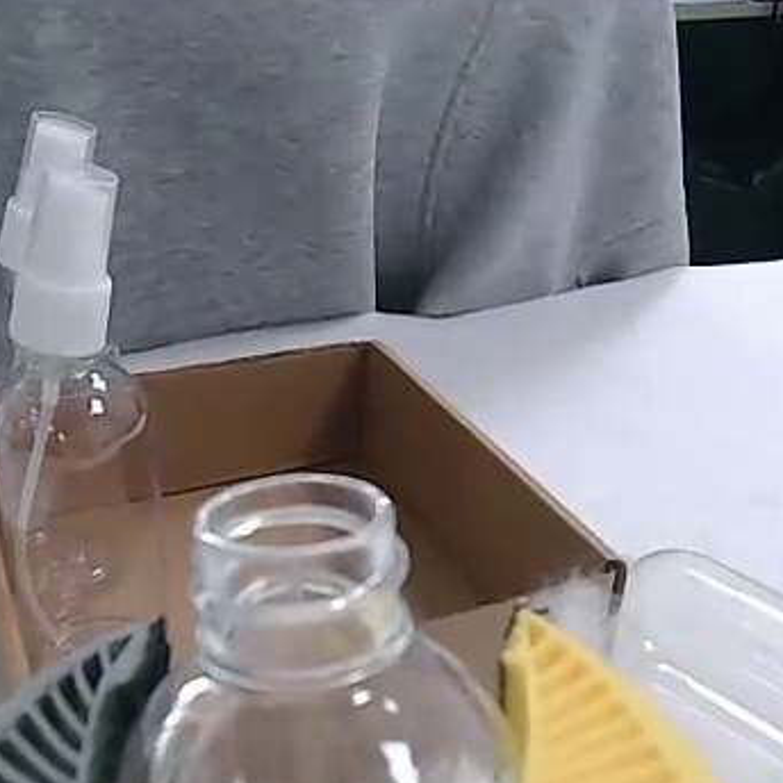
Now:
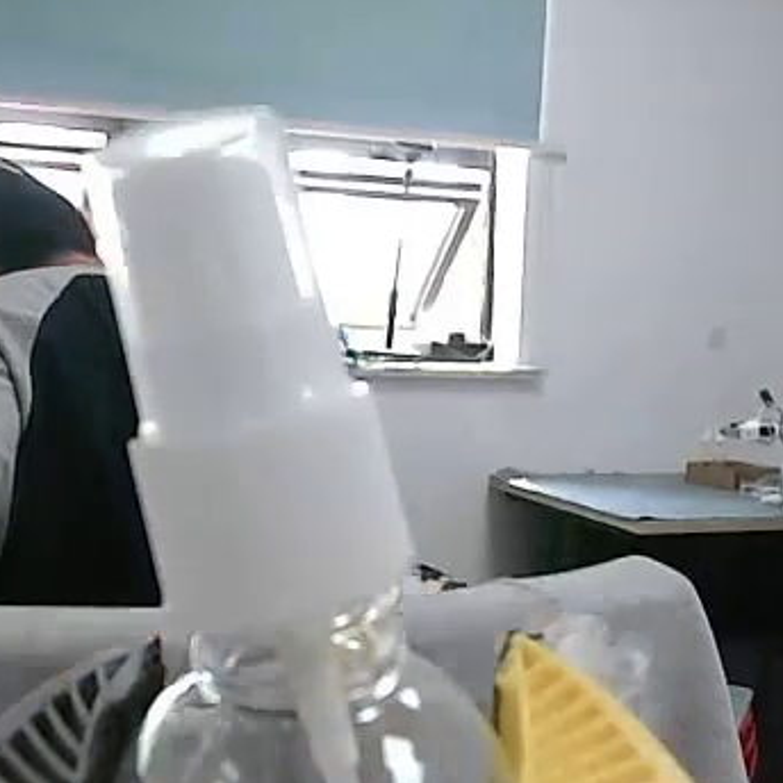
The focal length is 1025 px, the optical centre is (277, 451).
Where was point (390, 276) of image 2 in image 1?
out of view
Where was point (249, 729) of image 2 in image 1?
moved
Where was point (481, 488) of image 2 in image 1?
out of view
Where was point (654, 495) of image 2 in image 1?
out of view
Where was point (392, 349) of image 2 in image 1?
out of view
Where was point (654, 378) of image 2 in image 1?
out of view
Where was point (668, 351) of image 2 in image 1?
out of view
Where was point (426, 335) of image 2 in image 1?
out of view
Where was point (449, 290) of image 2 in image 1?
out of view
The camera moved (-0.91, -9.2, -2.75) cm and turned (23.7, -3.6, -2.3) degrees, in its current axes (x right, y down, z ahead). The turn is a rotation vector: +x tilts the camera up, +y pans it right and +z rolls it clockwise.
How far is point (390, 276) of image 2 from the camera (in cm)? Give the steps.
Match in image 1: out of view, so can't triangulate
Depth by eye ≈ 251.8 cm
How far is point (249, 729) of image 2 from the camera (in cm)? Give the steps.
Match in image 1: it moved, so can't triangulate
Depth by eye ≈ 12.4 cm
